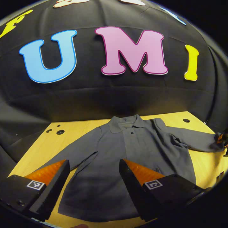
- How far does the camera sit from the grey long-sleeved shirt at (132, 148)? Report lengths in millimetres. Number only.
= 375
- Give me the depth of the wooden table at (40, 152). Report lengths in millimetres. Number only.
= 367
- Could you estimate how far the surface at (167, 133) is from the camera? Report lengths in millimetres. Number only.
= 413
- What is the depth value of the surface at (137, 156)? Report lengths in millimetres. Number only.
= 334
